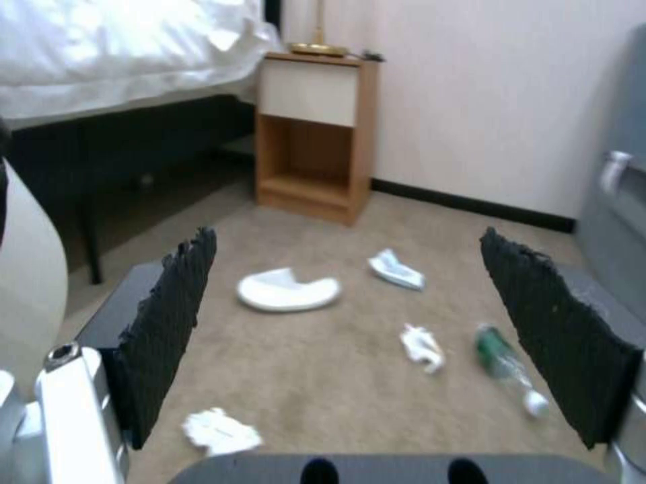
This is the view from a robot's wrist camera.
**The spot at pixel <62, 94> closer than the spot at pixel <396, 243>?**
Yes.

**How far does the spot at pixel <597, 66> lie from the point of view of this shot?**
Approx. 45.5 inches.

**Compute the depth of the spot at pixel <277, 254> in camera coordinates.**
Approx. 40.2 inches.

**Depth-wise, the spot at pixel <276, 245> or the spot at pixel <459, 91>: which comes first?**
The spot at pixel <276, 245>.

**How far back from the lens is the spot at pixel <478, 141>?**
Approx. 53.2 inches.

